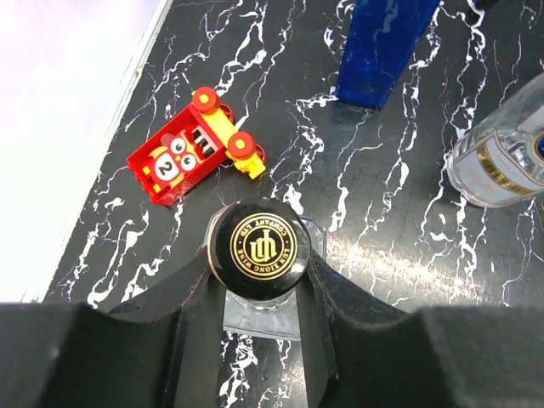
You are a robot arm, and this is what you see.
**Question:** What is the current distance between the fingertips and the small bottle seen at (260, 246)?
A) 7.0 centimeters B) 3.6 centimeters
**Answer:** B

